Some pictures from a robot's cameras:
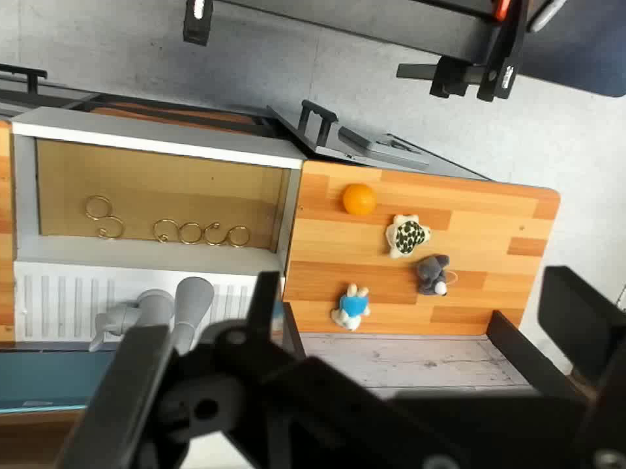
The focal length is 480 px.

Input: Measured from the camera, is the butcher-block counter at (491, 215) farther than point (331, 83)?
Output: nope
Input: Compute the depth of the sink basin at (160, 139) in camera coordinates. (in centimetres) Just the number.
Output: 55.8
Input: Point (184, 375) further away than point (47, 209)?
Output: nope
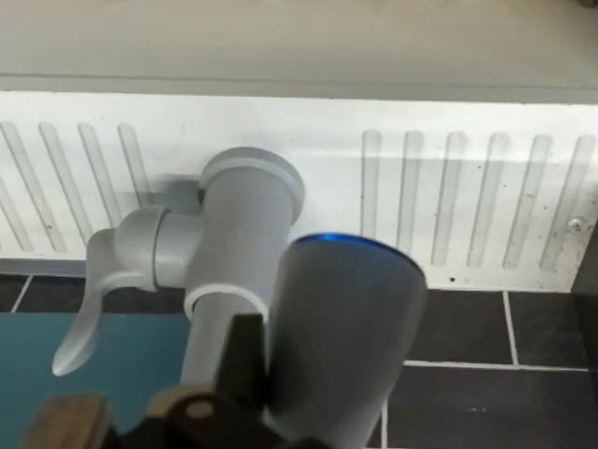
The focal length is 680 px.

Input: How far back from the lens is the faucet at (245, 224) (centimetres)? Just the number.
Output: 28.1
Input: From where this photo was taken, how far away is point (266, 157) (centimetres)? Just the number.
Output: 29.8
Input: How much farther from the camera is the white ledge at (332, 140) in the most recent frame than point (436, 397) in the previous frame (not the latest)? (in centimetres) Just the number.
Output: 19.5
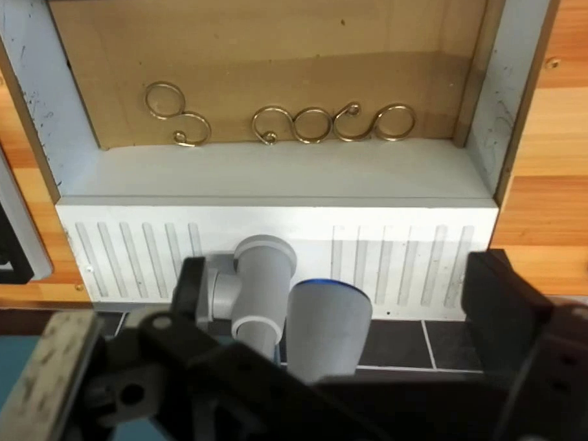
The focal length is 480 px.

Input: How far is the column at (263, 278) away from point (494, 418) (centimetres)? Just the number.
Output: 25.1
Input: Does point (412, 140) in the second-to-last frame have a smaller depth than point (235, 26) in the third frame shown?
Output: yep
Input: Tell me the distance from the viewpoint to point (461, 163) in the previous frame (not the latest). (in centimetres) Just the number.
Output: 28.9
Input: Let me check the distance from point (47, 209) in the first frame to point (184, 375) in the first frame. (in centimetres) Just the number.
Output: 62.5
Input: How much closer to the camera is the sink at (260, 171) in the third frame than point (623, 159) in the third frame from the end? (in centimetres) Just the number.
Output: 87.6
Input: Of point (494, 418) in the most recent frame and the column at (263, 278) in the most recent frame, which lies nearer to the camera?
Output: point (494, 418) in the most recent frame
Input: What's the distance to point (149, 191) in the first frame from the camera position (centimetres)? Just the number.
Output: 65.5
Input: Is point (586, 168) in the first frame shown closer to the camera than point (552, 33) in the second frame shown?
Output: nope
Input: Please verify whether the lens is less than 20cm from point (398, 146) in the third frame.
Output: nope
